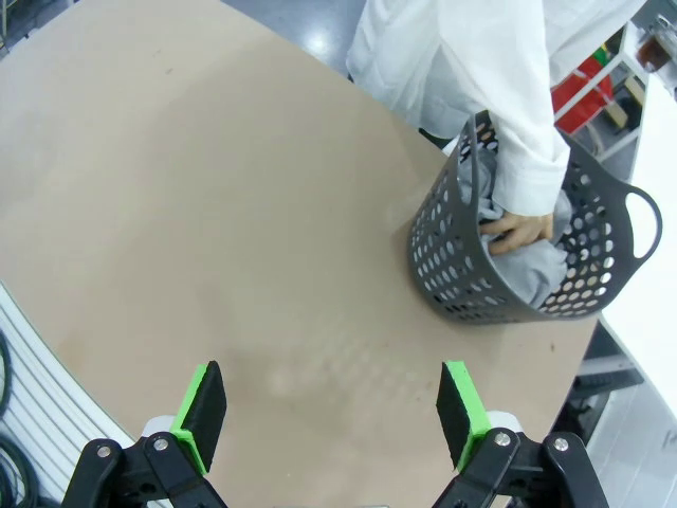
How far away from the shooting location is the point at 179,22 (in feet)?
1.85

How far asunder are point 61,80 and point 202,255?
0.43m

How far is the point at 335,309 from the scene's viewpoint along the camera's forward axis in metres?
0.49

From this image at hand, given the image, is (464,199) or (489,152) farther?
(489,152)

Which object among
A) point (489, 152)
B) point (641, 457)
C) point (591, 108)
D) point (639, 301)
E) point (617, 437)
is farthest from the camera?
point (591, 108)

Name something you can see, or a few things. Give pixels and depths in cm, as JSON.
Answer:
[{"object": "black basket", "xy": [439, 270], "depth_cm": 41.8}]

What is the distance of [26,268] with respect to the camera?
1.324ft

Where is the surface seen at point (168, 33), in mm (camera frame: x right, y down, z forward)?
(-302, -414, 552)

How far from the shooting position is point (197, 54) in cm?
54.9

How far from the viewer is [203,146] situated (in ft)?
1.67

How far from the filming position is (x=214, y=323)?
450 mm

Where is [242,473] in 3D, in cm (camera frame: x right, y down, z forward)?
(-11.5, 25.1, 40.8)

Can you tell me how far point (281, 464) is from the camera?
42.2 cm

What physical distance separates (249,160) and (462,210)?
12.46 inches

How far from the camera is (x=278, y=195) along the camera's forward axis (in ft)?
1.68

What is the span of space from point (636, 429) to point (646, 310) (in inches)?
41.71

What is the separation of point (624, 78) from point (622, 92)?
10.46 inches

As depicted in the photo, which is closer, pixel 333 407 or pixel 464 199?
pixel 464 199
